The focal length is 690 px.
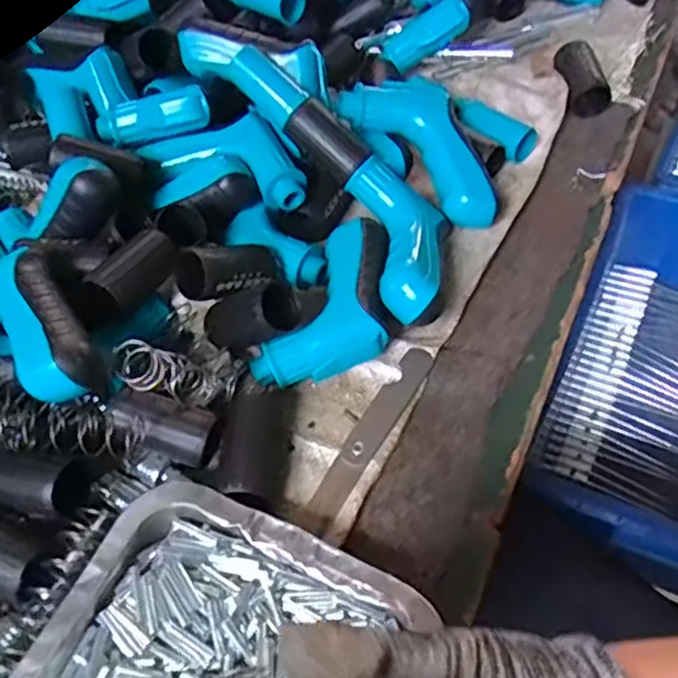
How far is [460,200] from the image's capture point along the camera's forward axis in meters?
0.523

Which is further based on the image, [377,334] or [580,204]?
[580,204]

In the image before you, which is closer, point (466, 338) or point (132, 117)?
point (466, 338)

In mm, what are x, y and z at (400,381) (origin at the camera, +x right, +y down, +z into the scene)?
(40, 28, 450)

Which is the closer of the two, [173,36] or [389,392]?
[389,392]

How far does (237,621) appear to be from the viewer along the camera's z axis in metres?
0.351

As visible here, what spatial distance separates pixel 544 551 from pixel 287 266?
30.3 cm

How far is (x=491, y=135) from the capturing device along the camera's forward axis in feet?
1.898

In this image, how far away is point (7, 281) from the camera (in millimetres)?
419

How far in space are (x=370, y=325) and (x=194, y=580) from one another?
0.182 m

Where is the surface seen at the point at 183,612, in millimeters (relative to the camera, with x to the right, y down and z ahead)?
(-80, 140, 353)

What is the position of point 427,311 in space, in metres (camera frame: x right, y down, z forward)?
(0.058, -0.018, 0.448)

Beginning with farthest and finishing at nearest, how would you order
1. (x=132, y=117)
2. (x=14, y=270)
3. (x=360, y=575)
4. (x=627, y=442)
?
(x=627, y=442), (x=132, y=117), (x=14, y=270), (x=360, y=575)

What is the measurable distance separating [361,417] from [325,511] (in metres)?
0.067

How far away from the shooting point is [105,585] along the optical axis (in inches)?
14.00

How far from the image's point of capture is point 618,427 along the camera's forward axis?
77.3 centimetres

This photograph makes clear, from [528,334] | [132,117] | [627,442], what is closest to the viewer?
[528,334]

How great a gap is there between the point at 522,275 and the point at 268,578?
0.933 feet

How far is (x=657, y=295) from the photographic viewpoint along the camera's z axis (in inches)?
34.31

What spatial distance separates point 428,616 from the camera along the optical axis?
1.105ft

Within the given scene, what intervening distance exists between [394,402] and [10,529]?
23.1 cm

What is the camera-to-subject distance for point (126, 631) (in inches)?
13.76

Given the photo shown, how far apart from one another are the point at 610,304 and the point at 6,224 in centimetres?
69.9
